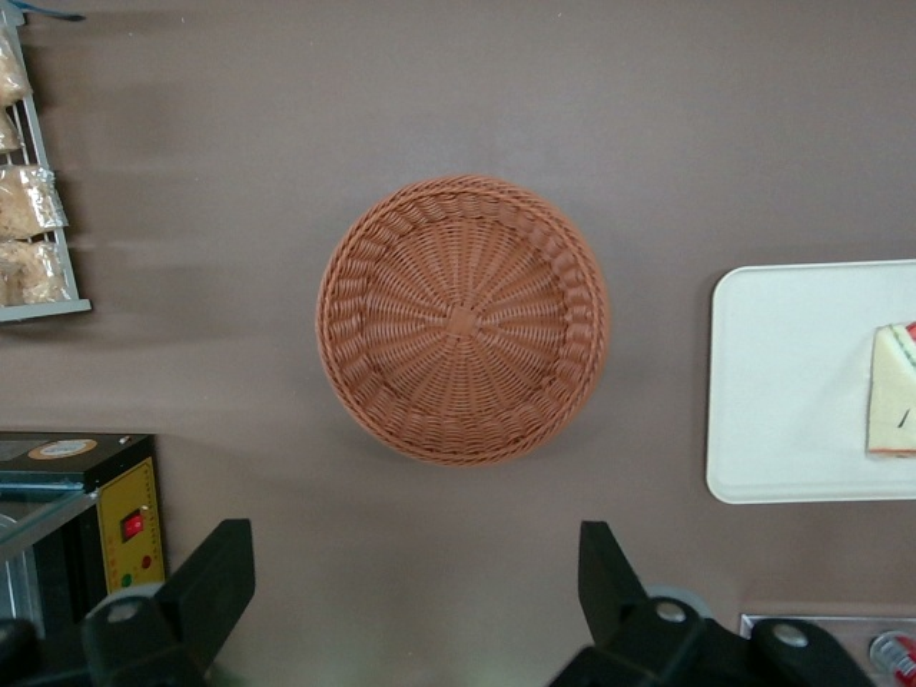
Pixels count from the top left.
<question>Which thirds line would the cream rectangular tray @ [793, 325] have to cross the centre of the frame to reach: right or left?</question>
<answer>left</answer>
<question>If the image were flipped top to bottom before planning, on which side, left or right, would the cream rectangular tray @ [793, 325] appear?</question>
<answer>right</answer>
